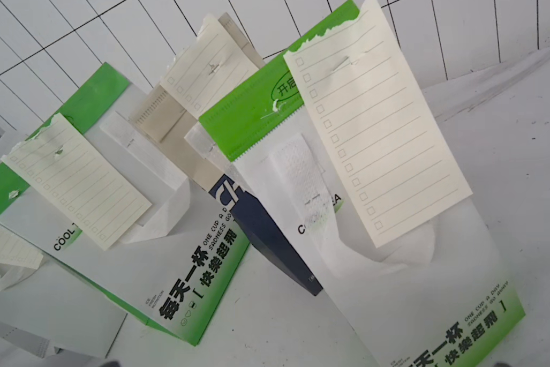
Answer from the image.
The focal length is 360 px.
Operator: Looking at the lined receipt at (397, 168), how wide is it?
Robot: approx. 2.7 in
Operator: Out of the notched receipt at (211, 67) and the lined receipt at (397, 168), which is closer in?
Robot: the lined receipt
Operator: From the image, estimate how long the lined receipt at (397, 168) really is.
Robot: approx. 5.1 in
